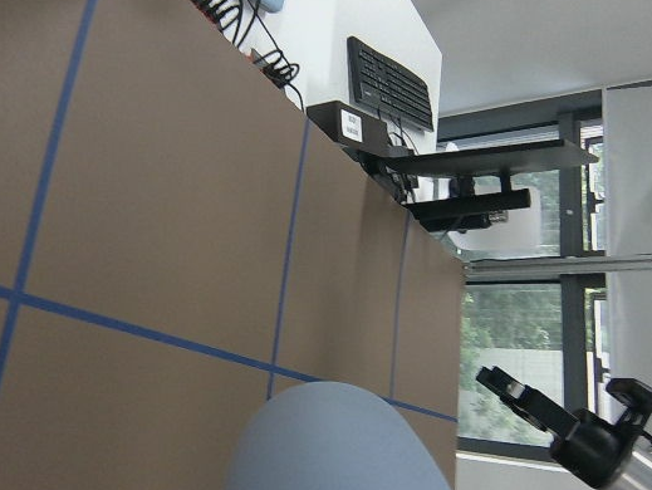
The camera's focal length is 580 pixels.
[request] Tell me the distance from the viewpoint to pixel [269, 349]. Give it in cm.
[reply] Estimated at 74.5 cm.
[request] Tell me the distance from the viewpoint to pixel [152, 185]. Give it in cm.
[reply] Estimated at 61.2 cm.
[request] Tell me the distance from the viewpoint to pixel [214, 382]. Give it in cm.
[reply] Estimated at 66.0 cm.
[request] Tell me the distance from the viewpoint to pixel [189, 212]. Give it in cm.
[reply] Estimated at 65.3 cm.
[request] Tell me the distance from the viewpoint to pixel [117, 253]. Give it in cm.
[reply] Estimated at 56.8 cm.
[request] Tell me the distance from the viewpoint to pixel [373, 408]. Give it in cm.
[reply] Estimated at 19.2 cm.
